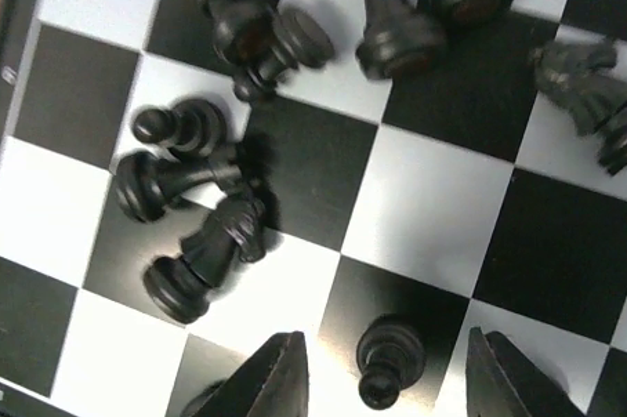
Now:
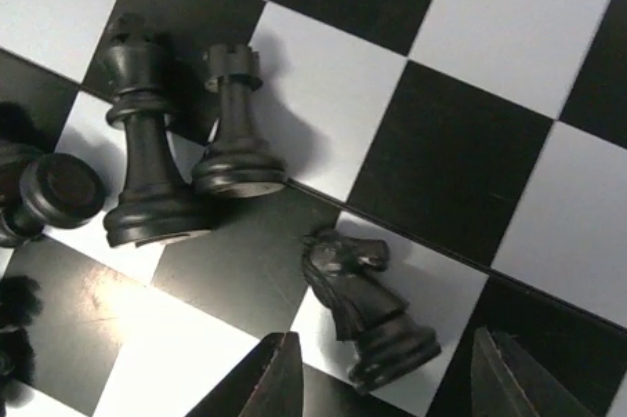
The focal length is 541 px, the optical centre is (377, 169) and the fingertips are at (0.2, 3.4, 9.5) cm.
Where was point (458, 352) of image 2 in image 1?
out of view
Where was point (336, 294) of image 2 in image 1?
[577, 91]
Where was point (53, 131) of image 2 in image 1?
out of view
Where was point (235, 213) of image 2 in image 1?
[456, 44]
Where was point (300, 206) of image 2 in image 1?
[519, 29]
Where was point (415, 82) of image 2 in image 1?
out of view
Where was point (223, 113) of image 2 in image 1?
out of view
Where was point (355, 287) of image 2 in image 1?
[594, 82]
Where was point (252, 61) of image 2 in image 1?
out of view
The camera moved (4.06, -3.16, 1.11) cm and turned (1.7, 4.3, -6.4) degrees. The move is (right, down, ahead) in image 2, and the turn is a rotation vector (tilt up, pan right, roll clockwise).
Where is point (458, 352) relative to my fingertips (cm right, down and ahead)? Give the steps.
Match in image 1: out of view, so can't triangulate
Estimated depth ≈ 10.6 cm
Right of the camera = (x − centre x) × depth ÷ focal length = (458 − 377) × 10.6 ÷ 541 = 1.6 cm
Down from the camera = (y − centre y) × depth ÷ focal length = (352 − 169) × 10.6 ÷ 541 = 3.6 cm
From the fingertips = (right, down, depth) − fingertips = (1.6, 3.6, 10.6) − (0.2, 3.4, 9.5) = (1.4, 0.2, 1.1) cm
Between the fingers? maybe
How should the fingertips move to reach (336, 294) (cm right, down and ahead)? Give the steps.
Match in image 1: (577, 91)
Lens distortion: small
With the camera's turn undone = (577, 91) rotated by (-1.7, -4.3, 6.4) degrees = (538, 129)
Parallax in x = 538 − 336 = 202 px
Pixels from centre = 538 − 377 = 161 px
Depth = (focal length × move right − pixels from centre × move ahead) ÷ parallax = (541 × 4.06 − 161 × 1.11) ÷ 202 = (2196.46 − 178.71) ÷ 202 = 2017.75 ÷ 202 = 10.0 cm
Right of the camera = (x − centre x) × depth ÷ focal length = (336 − 377) × 10.0 ÷ 541 = -0.8 cm
Down from the camera = (y − centre y) × depth ÷ focal length = (294 − 169) × 10.0 ÷ 541 = 2.3 cm
From the fingertips = (right, down, depth) − fingertips = (-0.8, 2.3, 10.0) − (0.2, 3.4, 9.5) = (-1.0, -1.1, 0.5) cm
Between the fingers? maybe
